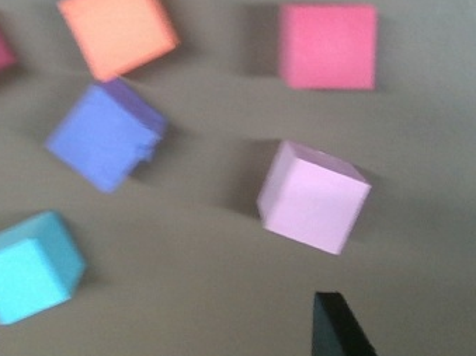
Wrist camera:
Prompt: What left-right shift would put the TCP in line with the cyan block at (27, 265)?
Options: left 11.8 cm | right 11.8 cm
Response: left 11.8 cm

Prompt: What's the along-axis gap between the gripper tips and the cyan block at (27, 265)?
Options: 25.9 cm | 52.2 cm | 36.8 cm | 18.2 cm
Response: 25.9 cm

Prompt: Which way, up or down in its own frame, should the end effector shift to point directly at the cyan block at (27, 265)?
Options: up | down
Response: down

